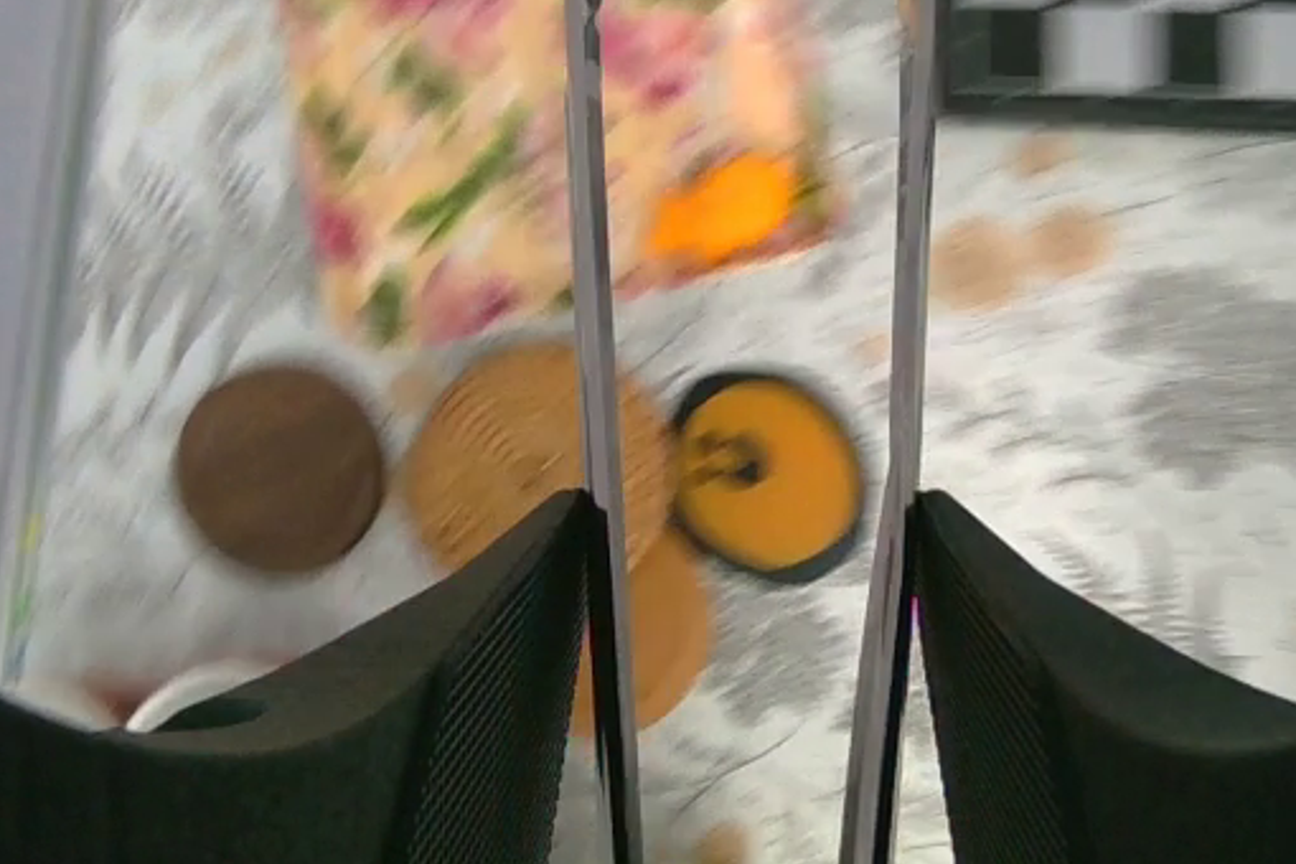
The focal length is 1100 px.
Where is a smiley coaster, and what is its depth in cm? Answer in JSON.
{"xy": [771, 476], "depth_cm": 44.0}
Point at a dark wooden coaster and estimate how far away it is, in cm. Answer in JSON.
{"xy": [278, 445], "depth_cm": 44.4}
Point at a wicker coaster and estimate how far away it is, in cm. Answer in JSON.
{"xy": [494, 453], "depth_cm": 43.7}
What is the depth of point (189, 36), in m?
0.475
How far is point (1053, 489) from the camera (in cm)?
43.5
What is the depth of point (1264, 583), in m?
0.427
